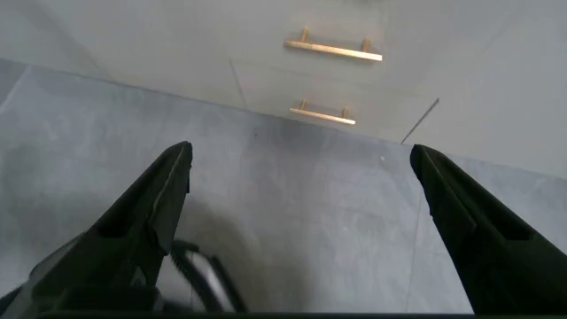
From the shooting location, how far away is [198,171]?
84.2 cm

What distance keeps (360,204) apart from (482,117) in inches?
13.92

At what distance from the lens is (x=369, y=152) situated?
0.85m

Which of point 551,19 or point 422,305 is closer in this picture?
point 551,19

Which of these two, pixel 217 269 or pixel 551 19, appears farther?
pixel 217 269

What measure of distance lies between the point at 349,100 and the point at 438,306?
545 mm

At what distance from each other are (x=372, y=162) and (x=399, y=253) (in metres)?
0.26

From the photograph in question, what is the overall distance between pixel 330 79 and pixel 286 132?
30.8 centimetres

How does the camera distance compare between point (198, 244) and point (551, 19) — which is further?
point (198, 244)

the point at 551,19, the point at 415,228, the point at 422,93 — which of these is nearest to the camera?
the point at 551,19

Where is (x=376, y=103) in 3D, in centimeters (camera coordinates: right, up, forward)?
(20.5, 12.2, 62.6)

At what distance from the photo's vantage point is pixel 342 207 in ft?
2.59

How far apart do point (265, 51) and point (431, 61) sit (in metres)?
0.29

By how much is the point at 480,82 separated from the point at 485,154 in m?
0.32

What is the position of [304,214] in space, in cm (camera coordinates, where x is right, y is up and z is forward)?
(5.9, -15.1, 78.6)

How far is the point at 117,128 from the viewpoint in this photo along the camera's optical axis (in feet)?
2.98

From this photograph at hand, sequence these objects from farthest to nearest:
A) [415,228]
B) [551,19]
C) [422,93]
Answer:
[415,228]
[422,93]
[551,19]

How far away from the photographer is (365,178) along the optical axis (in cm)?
82.0

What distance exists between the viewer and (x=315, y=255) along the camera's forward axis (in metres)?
0.75

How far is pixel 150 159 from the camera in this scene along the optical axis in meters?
0.87

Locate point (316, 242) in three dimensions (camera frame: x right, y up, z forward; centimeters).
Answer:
(9.0, -21.9, 76.2)

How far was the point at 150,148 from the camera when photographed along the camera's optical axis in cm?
87.6

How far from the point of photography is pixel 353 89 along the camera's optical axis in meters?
0.60
